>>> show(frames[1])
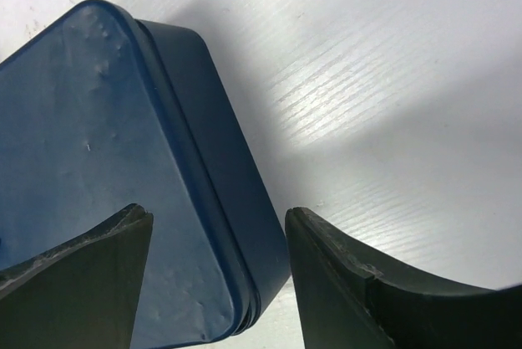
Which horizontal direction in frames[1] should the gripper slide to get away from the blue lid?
right

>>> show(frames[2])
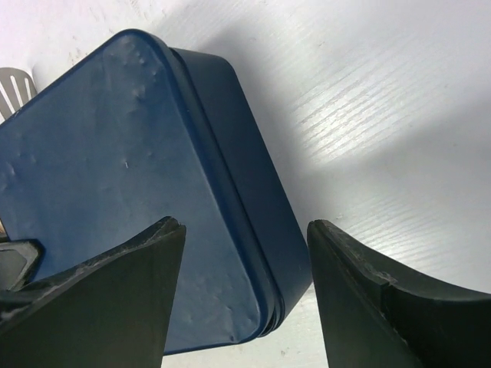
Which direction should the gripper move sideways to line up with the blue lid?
left

